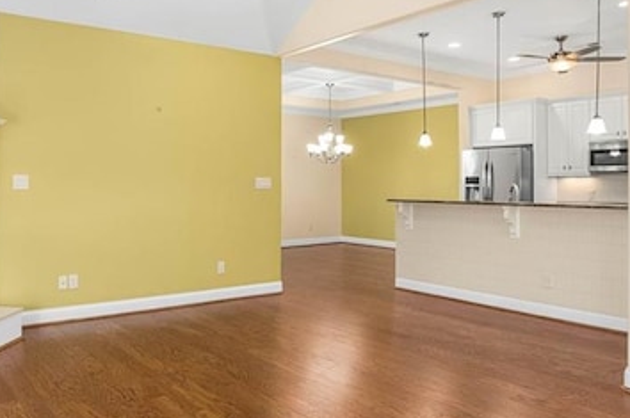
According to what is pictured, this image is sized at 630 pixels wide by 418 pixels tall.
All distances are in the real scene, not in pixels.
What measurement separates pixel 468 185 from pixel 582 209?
11.7ft

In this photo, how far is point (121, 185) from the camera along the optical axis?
4793 mm

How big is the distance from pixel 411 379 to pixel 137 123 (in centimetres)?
333

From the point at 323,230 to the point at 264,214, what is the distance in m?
5.37

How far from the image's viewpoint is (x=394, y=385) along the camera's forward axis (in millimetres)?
3442

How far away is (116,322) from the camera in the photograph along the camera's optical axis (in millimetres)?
4556

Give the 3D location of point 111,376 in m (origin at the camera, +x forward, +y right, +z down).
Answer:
(3.30, -1.36, 1.11)

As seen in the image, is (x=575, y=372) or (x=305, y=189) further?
(x=305, y=189)

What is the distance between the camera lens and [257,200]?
5.87 metres

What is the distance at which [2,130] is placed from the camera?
408 centimetres

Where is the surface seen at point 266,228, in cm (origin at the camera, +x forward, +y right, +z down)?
(596, -60, 22)

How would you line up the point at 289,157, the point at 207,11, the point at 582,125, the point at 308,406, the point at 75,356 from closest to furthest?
the point at 308,406, the point at 75,356, the point at 207,11, the point at 582,125, the point at 289,157

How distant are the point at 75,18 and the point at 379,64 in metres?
4.20

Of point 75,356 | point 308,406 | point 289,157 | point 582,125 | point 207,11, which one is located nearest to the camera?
point 308,406

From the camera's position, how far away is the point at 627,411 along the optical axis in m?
3.28

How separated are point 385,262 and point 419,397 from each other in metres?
5.52

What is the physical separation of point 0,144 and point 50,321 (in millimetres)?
1627

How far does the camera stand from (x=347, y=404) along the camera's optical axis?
10.1 feet

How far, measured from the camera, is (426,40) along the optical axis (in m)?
6.74

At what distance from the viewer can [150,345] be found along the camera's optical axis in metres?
3.96

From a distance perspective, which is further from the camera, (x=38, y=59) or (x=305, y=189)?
(x=305, y=189)

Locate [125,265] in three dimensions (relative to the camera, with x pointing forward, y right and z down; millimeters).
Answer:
(4867, -1875, 560)

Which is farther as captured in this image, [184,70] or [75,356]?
[184,70]
